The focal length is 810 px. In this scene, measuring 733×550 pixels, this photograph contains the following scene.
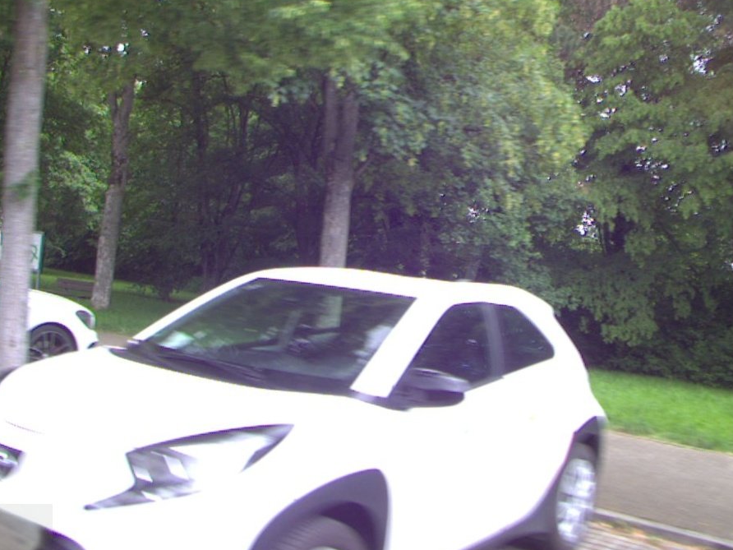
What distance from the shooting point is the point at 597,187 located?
22.5 m

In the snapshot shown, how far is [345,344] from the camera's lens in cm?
480

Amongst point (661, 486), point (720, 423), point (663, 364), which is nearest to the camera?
point (661, 486)

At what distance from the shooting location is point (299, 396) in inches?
123

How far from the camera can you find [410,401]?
3.28 m

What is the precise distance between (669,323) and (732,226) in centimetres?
443

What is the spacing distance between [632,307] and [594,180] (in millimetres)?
4849

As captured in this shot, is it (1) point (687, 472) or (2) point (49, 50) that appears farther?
(1) point (687, 472)

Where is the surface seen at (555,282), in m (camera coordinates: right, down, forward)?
(5.78, 0.22, 24.63)

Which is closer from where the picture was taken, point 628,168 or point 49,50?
point 49,50

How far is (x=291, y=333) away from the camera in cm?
483

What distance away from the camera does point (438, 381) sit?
3275 mm

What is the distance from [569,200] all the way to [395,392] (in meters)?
18.9

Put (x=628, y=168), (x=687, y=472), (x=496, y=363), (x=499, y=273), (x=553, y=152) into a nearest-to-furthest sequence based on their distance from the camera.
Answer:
(x=496, y=363)
(x=687, y=472)
(x=553, y=152)
(x=499, y=273)
(x=628, y=168)

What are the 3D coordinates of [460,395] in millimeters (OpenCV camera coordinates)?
(372, 459, 3159)

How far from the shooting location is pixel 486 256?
21.7 m

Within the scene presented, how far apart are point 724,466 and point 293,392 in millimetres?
5809

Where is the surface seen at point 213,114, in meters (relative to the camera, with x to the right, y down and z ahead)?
(-5.02, -5.05, 27.11)

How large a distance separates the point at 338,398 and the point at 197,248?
30.8 m

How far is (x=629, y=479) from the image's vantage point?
6.50 metres

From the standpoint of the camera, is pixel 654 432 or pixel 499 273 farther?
pixel 499 273

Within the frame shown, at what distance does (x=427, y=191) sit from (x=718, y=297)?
12325 mm

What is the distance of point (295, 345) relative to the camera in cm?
502
